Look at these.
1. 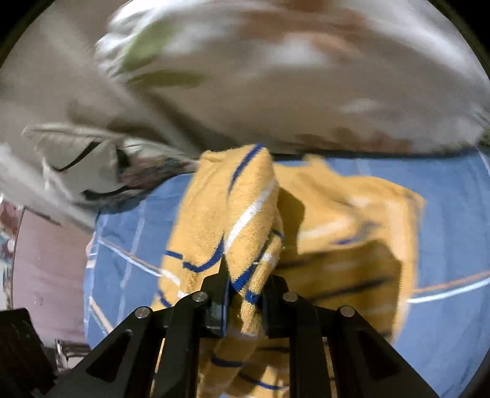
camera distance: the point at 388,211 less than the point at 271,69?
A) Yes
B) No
B) No
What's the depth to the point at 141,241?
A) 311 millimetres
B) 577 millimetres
A) 311 millimetres
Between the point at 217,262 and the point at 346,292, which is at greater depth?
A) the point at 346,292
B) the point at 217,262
A) the point at 346,292
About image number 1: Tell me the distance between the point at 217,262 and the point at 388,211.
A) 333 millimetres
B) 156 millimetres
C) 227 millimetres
B) 156 millimetres
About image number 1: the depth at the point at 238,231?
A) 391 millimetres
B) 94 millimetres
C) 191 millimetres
B) 94 millimetres
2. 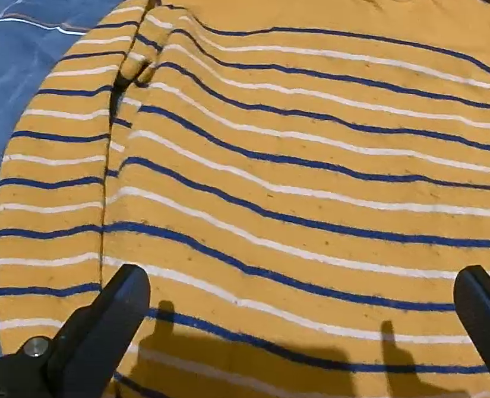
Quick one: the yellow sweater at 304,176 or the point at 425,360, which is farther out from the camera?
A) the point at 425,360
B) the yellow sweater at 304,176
B) the yellow sweater at 304,176
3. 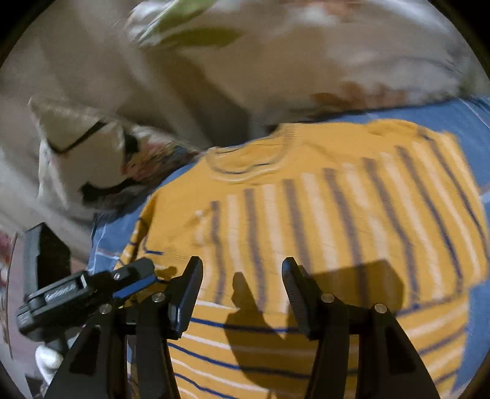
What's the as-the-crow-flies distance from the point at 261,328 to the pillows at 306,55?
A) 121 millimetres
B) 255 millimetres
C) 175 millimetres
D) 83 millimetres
B) 255 millimetres
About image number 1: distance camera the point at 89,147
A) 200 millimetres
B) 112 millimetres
A) 200 millimetres
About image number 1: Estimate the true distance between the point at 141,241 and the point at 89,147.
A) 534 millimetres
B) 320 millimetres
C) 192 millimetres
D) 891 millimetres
C) 192 millimetres
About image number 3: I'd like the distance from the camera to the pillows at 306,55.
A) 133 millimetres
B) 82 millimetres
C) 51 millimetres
A) 133 millimetres
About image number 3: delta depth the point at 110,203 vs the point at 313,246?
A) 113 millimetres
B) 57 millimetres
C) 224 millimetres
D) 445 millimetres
C) 224 millimetres
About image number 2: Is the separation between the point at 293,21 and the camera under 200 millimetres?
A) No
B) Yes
A) No
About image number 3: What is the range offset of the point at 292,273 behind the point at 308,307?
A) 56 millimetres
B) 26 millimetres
B) 26 millimetres
